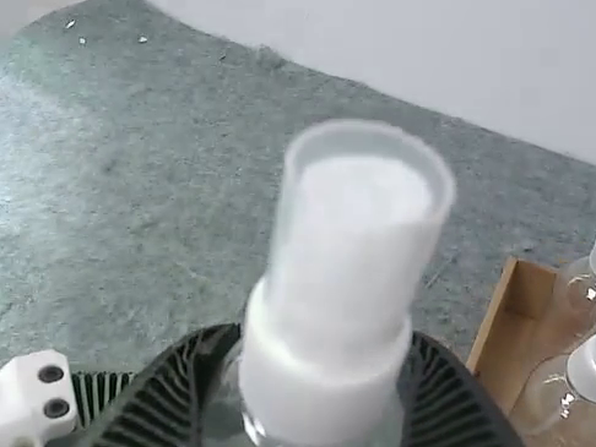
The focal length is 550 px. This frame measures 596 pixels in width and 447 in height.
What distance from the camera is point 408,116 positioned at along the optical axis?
48.4 cm

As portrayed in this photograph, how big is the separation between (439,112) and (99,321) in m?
0.328

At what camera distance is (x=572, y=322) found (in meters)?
0.269

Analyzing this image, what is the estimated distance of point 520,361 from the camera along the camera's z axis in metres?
0.326

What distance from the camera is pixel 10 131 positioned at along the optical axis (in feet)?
1.655

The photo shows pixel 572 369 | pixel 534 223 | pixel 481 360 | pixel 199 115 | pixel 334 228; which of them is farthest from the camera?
pixel 199 115

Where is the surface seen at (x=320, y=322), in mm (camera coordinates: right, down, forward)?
(4, 17, 93)

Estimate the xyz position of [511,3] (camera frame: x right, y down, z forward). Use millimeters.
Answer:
(154, -159, 392)

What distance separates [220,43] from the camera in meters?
0.576

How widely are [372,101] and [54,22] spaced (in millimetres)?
369

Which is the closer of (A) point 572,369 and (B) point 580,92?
(A) point 572,369

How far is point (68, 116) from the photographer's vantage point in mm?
512

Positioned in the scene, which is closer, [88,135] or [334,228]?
[334,228]

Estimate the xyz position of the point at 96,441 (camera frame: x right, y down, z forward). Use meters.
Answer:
(-0.030, 0.033, 0.086)

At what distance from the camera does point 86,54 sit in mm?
578

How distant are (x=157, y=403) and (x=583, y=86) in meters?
0.409

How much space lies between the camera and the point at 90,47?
586 mm

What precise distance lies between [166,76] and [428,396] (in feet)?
1.631

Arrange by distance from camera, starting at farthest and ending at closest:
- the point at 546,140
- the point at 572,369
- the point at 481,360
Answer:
the point at 546,140
the point at 481,360
the point at 572,369

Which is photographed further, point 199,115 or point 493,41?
point 199,115

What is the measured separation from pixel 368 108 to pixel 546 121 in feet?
0.493

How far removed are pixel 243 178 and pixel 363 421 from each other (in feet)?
1.157

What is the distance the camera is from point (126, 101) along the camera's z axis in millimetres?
521
